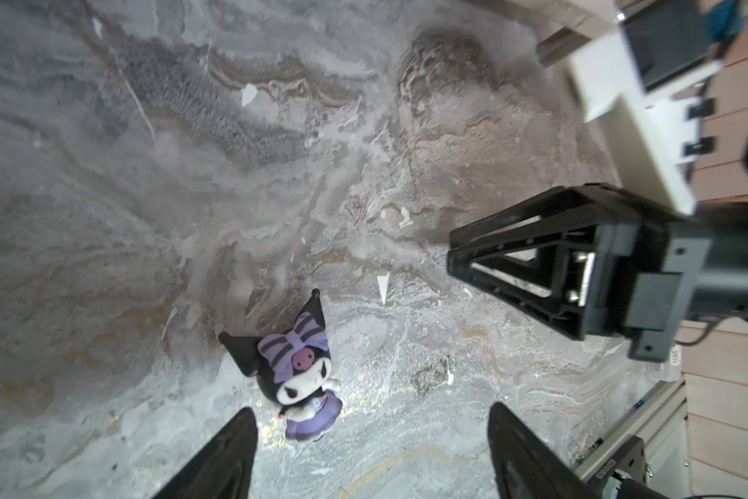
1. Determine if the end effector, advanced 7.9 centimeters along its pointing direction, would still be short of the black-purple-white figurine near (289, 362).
Nope.
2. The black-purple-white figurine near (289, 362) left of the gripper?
Yep.
